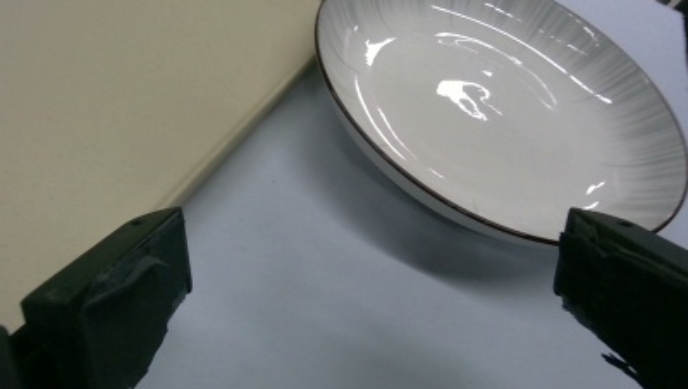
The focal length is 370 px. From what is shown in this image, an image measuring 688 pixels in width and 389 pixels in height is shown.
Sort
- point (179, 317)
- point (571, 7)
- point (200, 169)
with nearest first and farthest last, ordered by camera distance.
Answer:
point (179, 317) → point (200, 169) → point (571, 7)

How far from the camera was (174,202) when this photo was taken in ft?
0.437

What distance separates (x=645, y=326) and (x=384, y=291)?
0.083 m

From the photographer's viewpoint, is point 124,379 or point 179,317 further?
point 179,317

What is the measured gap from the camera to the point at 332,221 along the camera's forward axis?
149 millimetres

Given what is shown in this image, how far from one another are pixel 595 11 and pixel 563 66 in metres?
0.134

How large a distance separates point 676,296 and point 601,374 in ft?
0.346

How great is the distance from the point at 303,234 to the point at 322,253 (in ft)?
0.034

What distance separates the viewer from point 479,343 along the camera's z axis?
137 millimetres

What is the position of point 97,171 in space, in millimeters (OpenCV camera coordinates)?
(-91, -9, 134)

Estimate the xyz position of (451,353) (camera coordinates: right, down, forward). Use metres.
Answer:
(0.038, 0.057, 0.132)

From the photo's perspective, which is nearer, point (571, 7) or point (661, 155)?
point (661, 155)

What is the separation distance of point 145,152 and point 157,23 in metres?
0.079

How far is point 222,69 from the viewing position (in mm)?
176

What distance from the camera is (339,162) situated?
0.165 m

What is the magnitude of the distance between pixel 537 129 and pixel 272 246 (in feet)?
0.516

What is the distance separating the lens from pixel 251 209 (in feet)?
0.469

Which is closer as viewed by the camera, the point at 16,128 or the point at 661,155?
the point at 16,128

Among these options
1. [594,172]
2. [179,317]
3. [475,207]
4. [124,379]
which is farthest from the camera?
[594,172]

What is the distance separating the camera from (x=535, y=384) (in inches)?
5.26

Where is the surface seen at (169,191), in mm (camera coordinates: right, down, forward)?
(-65, -1, 137)

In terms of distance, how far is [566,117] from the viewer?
215 mm

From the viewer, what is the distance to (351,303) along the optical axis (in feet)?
0.438
